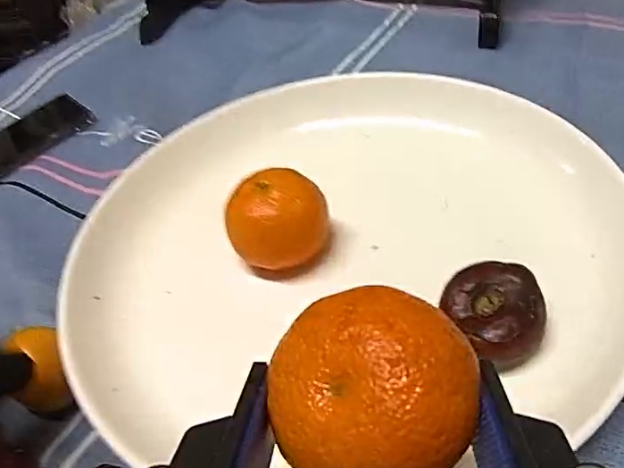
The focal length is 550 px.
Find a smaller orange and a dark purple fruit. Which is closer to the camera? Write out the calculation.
Smaller orange: pixel (278, 220), depth ≈ 22.6 cm
Dark purple fruit: pixel (494, 313), depth ≈ 19.5 cm
Depths: 19.5 < 22.6
Answer: dark purple fruit
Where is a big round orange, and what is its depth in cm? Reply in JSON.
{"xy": [373, 392], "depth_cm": 9.3}
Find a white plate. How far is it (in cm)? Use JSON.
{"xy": [170, 280], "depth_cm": 24.6}
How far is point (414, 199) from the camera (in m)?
0.274
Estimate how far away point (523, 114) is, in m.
0.278
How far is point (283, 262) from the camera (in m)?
0.233
